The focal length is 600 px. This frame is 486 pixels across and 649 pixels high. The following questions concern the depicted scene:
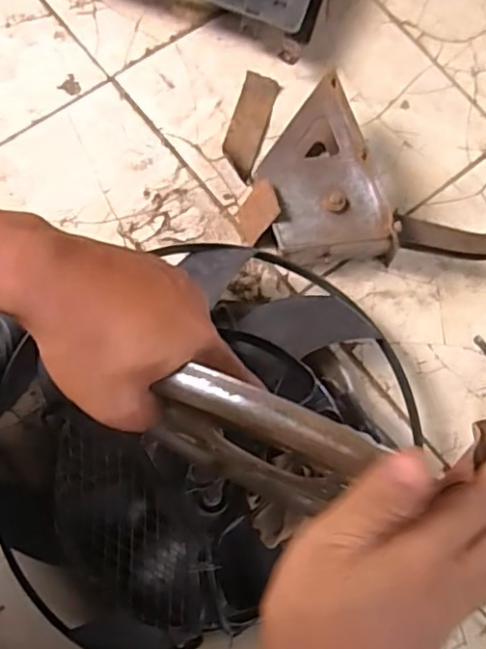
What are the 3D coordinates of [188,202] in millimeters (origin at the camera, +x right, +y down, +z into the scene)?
(-73, -153, 803)

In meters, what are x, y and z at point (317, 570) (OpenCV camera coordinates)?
(0.031, 0.105, 0.242)

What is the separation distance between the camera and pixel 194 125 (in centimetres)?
83.5

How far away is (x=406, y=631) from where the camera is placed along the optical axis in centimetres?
24.0

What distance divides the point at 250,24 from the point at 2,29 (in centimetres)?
33.5

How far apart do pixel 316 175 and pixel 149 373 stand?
0.528 metres

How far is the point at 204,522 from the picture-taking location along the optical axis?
0.546 metres

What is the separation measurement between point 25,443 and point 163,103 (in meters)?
0.488

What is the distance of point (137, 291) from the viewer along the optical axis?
285 millimetres

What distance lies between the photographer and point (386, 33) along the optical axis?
0.913 meters

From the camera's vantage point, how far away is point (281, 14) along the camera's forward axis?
825mm

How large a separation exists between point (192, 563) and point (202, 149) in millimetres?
537

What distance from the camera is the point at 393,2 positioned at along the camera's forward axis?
934 mm

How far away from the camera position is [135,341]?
10.78 inches

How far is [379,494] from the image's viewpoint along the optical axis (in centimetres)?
24.5

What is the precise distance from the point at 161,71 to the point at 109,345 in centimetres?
68.5

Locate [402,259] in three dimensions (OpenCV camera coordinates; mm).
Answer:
(206, -78, 793)
